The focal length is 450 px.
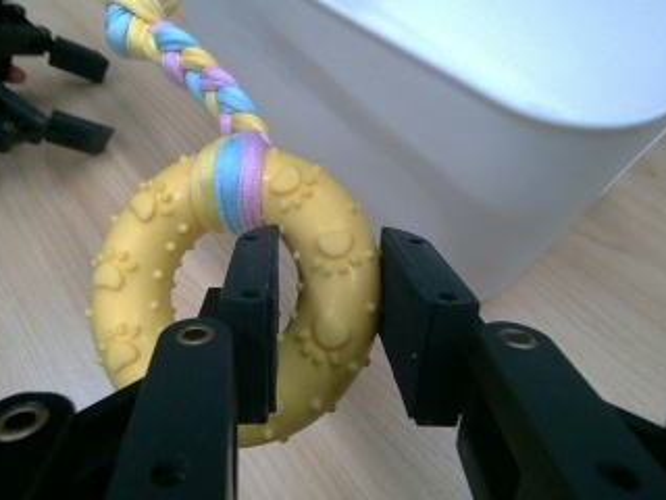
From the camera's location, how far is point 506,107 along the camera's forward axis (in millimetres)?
128

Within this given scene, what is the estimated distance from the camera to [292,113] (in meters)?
0.224

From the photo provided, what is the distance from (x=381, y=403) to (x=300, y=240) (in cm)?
15.8

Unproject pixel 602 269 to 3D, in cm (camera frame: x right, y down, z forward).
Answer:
(15.3, 1.1, 27.2)

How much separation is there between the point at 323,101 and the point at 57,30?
32.9cm

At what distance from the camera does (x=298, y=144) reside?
0.796ft

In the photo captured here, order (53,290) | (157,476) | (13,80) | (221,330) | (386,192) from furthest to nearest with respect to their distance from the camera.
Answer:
(13,80) → (53,290) → (386,192) → (221,330) → (157,476)

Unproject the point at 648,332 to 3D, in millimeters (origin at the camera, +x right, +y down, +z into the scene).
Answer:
(166, 44, 254)

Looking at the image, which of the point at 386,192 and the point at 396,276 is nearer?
the point at 396,276

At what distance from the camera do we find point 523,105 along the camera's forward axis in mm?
126

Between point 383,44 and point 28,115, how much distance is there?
233mm

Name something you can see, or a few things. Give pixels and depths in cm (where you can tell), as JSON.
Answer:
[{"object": "bin wall", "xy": [436, 155], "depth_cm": 16.2}, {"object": "rope", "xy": [194, 80]}]

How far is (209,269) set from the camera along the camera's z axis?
26.7cm

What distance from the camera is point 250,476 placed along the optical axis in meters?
0.213

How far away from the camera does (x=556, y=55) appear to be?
29.1 centimetres

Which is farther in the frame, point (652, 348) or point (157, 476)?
point (652, 348)

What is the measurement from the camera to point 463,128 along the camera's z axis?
0.473ft

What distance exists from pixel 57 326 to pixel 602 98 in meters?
0.349
